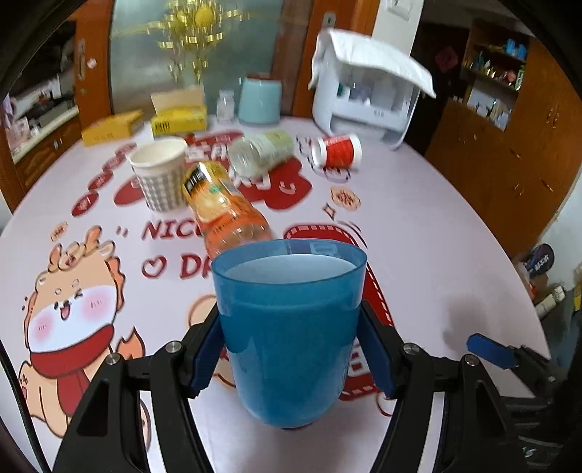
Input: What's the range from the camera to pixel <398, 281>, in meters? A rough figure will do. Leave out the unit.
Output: 0.25
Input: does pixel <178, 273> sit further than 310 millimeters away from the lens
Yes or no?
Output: No.
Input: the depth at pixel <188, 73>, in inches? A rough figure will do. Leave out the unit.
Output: 18
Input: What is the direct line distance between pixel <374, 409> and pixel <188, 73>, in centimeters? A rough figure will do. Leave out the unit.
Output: 81
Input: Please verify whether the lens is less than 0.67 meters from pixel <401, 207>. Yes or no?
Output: Yes.
